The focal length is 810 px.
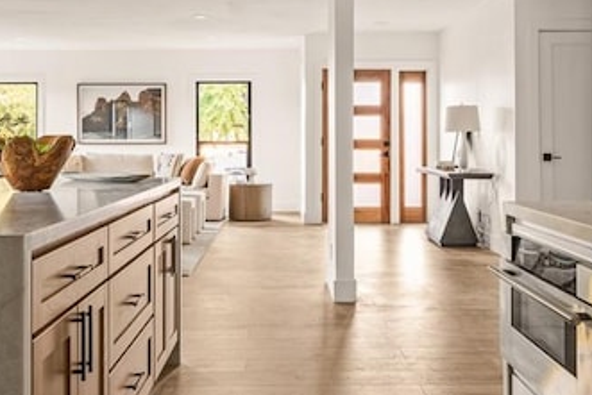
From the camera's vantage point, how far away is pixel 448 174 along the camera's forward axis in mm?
7923

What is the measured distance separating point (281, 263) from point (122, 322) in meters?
4.50

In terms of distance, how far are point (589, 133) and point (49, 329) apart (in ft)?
20.1

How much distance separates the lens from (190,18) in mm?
8947

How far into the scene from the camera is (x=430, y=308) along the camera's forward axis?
5259 mm

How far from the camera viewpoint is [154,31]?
393 inches

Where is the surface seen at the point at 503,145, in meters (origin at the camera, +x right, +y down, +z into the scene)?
(1.89, -0.48, 7.43)

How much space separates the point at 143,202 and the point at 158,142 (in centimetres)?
919

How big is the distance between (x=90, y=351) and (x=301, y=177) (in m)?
9.24

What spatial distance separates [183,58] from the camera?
11893 millimetres

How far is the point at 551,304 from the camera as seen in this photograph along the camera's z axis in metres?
2.06

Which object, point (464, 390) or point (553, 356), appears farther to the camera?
point (464, 390)

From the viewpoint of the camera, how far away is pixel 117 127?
11945mm

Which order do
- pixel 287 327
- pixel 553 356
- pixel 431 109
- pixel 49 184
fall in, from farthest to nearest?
pixel 431 109 > pixel 287 327 > pixel 49 184 > pixel 553 356

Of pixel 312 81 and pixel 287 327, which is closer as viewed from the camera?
pixel 287 327

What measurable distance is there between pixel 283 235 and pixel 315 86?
2206 millimetres

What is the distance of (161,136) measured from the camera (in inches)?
470

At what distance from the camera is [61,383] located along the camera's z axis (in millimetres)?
1925

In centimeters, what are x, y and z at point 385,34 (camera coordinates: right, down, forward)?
(112, -204, 1006)

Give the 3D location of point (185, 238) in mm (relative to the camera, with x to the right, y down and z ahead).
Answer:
(-1121, 409, 8199)

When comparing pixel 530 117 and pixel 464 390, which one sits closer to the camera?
pixel 464 390

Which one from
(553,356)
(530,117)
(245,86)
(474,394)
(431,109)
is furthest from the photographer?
(245,86)

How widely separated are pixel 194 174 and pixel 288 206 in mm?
2349
